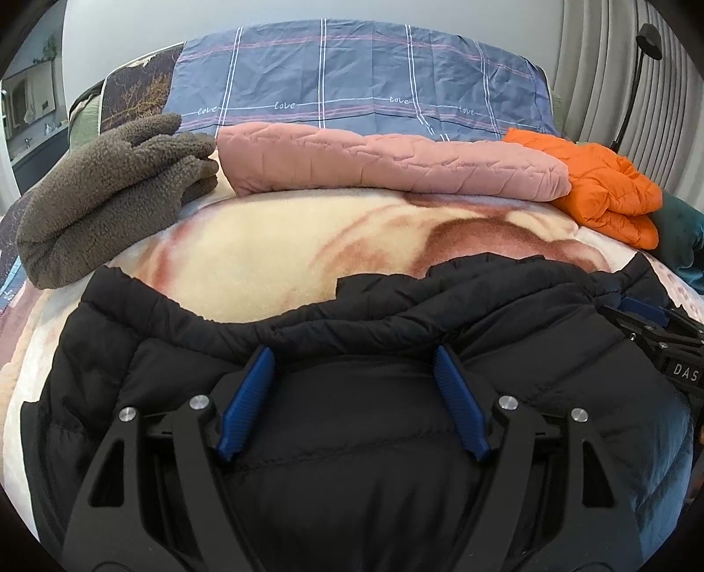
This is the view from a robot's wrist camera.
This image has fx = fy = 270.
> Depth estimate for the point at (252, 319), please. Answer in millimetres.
148
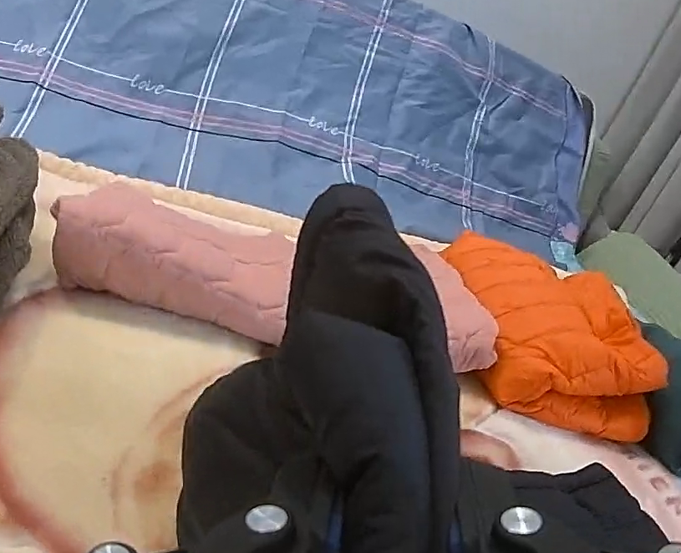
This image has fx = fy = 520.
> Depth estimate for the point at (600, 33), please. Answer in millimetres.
1350
